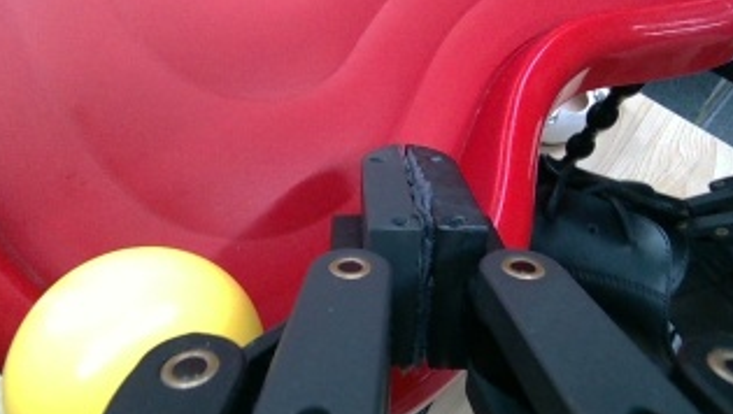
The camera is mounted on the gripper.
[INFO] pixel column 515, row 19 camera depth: 15.9cm
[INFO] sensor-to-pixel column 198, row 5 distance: 12.1cm
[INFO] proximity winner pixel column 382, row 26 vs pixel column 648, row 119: pixel column 382, row 26
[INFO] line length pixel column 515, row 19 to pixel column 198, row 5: 9.7cm
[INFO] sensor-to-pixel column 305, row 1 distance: 13.3cm
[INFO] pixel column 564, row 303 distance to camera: 6.6cm
